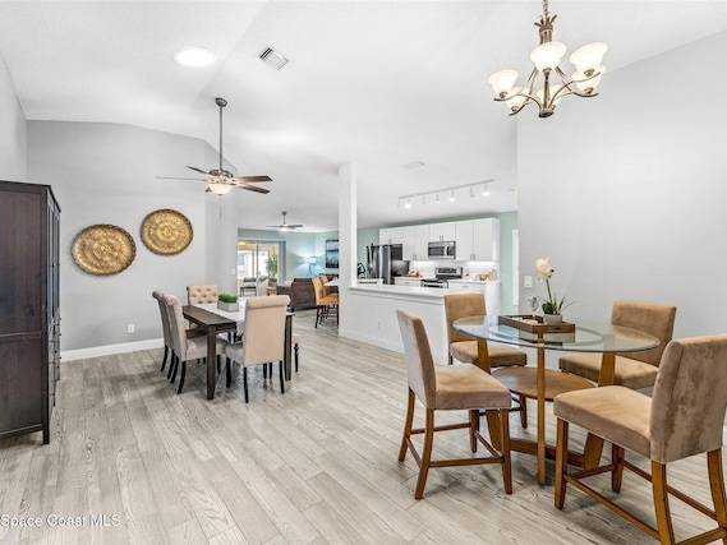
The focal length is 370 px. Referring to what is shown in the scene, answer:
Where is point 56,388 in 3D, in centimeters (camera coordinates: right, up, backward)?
(-290, -110, -347)

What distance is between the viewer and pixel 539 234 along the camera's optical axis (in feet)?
11.4

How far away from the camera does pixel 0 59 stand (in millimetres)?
2860

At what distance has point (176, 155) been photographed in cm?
524

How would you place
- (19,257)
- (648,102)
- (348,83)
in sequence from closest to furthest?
(19,257), (648,102), (348,83)

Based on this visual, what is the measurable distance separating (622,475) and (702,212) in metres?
1.86

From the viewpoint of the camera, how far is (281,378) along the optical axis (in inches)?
135

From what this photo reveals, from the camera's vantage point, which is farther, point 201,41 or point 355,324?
point 355,324

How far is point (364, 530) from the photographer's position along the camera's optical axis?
1.71 metres

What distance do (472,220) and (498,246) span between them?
0.83 metres

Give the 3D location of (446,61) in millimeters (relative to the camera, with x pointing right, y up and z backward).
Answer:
(689, 1756, -3108)

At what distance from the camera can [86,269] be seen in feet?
15.0

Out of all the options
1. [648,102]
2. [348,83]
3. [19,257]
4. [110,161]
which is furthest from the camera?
[110,161]

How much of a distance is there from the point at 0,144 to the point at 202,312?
2162mm

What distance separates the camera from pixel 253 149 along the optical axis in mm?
5863

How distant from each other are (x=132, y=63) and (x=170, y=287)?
9.62ft

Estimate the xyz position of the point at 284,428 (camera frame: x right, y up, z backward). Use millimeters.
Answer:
(-586, -1148, -2727)

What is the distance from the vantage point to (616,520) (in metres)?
1.79

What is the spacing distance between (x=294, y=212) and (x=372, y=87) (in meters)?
6.94

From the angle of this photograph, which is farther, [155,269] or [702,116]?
[155,269]

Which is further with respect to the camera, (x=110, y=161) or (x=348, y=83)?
(x=110, y=161)

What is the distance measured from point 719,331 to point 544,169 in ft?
5.81

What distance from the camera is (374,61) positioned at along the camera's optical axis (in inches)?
125
